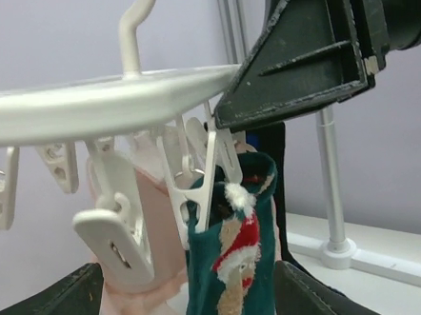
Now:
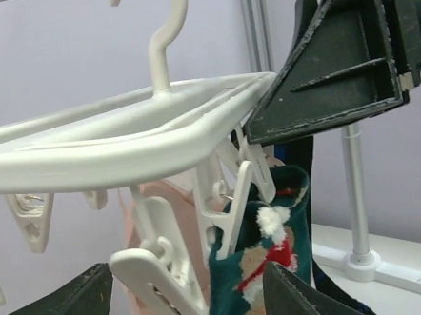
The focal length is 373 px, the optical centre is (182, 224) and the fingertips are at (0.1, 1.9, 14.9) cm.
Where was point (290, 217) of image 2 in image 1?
[256, 205]
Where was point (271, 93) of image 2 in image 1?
[239, 77]
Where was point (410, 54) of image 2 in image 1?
[374, 38]
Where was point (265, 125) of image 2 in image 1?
[233, 109]
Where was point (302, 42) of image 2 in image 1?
[268, 25]
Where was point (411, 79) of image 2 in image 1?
[376, 63]
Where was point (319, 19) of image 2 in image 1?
[285, 2]
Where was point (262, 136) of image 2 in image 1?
[230, 121]
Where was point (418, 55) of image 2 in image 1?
[383, 39]
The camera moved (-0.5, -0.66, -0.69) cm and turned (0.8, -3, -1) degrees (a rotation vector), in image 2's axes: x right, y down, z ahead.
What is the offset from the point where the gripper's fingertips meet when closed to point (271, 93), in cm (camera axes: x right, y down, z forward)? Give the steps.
In image 1: (239, 77)
Lens distortion: too large to triangulate
Depth by eye ≈ 21.1 cm
Right of the camera = (x − centre x) × depth / focal length = (271 − 182) × 21.1 / 373 = 5.0 cm
Down from the camera = (y − centre y) × depth / focal length = (93 − 224) × 21.1 / 373 = -7.4 cm
Offset = (right, down, depth) − fingertips = (5.0, -7.4, 21.1) − (0.1, 1.9, 14.9) = (4.9, -9.3, 6.2) cm
Is that point where the fingertips would close? no
